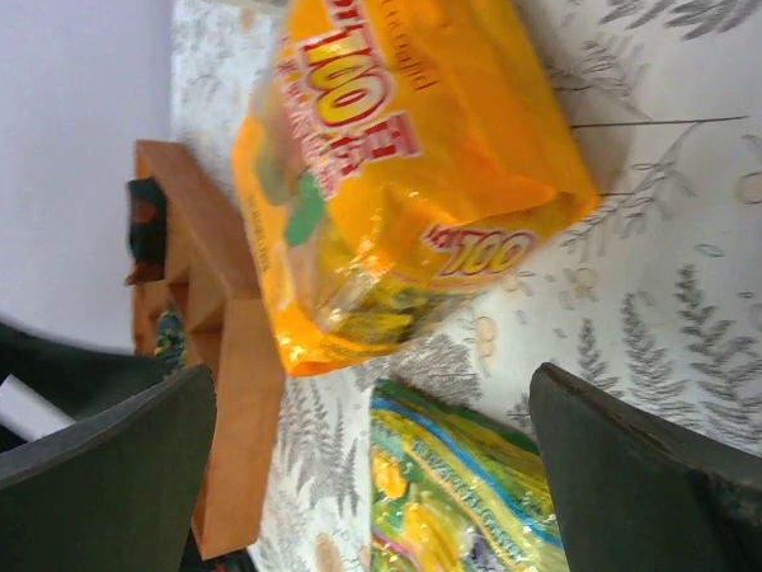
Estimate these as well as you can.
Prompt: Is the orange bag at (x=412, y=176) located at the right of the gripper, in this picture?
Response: Yep

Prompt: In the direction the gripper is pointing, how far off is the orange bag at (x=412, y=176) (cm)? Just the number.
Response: 4.8

